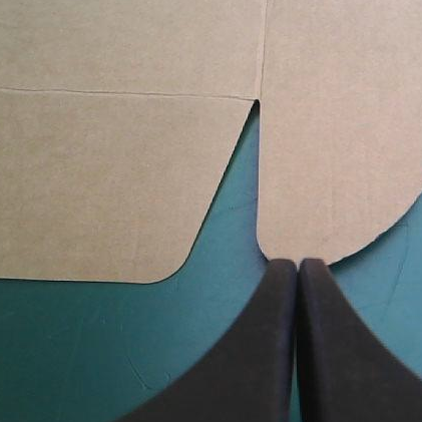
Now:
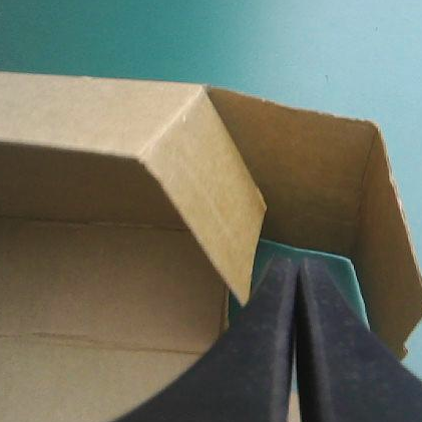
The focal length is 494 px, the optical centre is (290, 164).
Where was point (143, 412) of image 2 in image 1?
on the gripper
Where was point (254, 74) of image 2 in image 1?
out of view
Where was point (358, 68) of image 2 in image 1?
out of view
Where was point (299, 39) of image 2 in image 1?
out of view
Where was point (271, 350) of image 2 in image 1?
on the gripper
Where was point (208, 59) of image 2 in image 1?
out of view
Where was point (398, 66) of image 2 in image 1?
out of view
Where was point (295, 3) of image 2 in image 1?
out of view
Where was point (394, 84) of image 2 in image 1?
out of view
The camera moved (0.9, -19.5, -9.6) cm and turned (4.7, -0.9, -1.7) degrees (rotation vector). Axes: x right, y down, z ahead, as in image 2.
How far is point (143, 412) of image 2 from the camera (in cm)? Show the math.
Same point in image 1: it moves with the camera, so can't triangulate
Depth by eye ≈ 6.1 cm
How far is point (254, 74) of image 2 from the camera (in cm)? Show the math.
Same point in image 1: out of view, so can't triangulate
Depth by eye ≈ 51.9 cm
